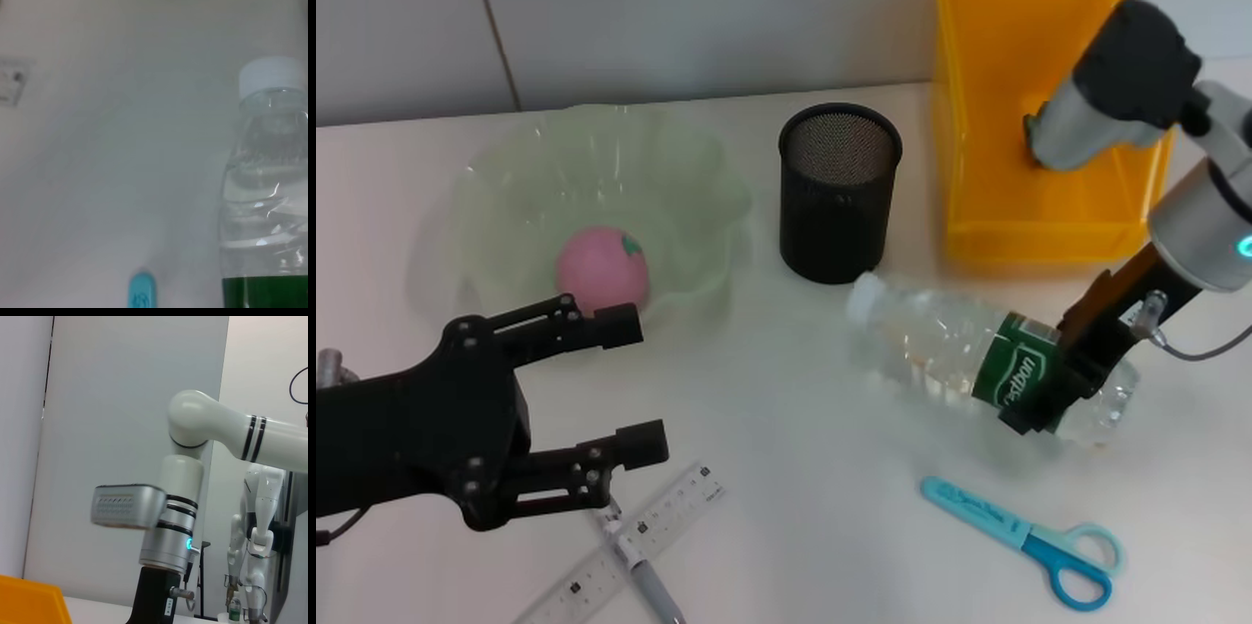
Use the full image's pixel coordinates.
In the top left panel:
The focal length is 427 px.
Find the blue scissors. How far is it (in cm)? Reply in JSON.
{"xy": [141, 293], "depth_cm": 22.7}
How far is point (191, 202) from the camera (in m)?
0.24
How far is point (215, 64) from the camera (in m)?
0.27
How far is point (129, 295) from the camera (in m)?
0.23
